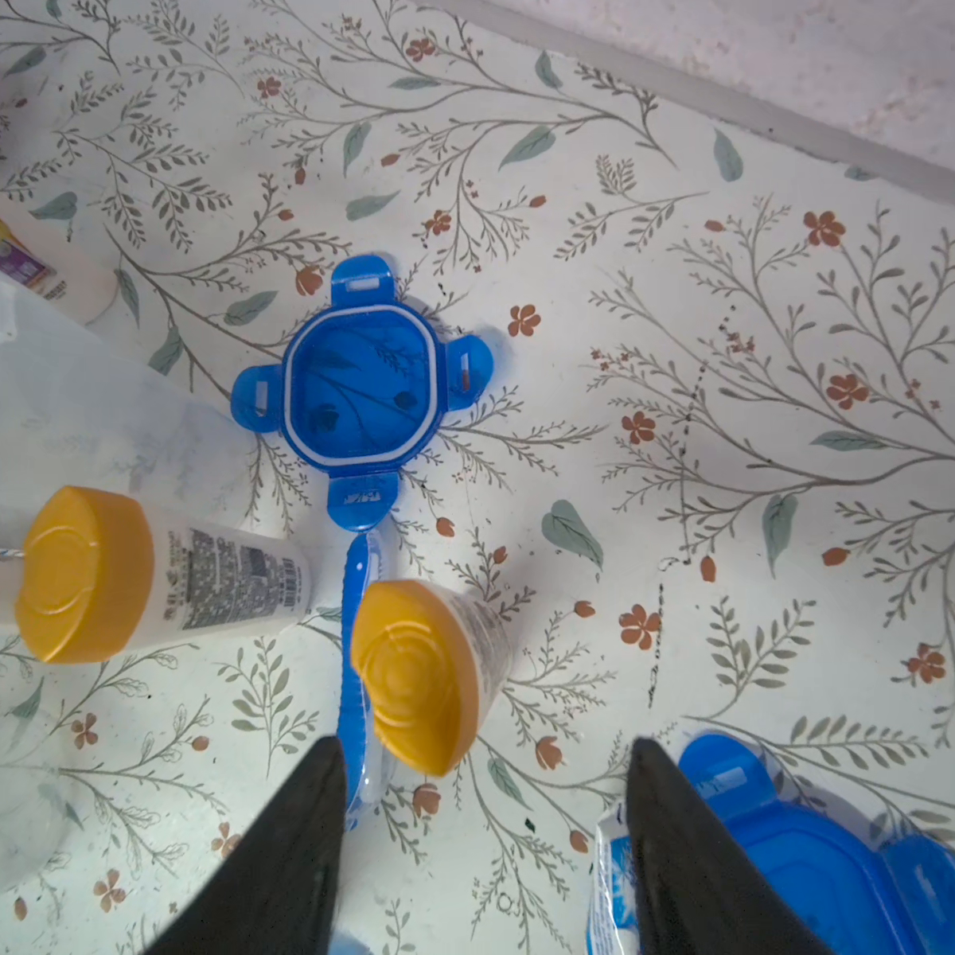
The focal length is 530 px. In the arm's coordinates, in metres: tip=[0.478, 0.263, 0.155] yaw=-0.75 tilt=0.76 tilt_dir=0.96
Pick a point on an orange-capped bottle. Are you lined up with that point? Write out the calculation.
Orange-capped bottle: pixel (423, 670)
Spot straight below the gripper: (530, 697)
Gap right in the picture ≈ -0.016 m
Gap up in the picture ≈ 0.015 m
Picture right, in the arm's axes = (cos(yaw), sin(yaw)) = (cos(-0.75), sin(-0.75)) = (0.732, -0.682)
Picture up, in the arm's axes = (-sin(yaw), cos(yaw)) = (0.682, 0.732)
Move = gap right × picture right + gap up × picture up = -0.016 × (0.732, -0.682) + 0.015 × (0.682, 0.732) = (-0.001, 0.022) m
Target = tip + move = (0.478, 0.263) + (-0.001, 0.022) = (0.477, 0.285) m
Distance to move = √((-0.001)² + 0.022²) = 0.022 m
Lined up (within 0.02 m)? 0.022 ≥ 0.02, so no
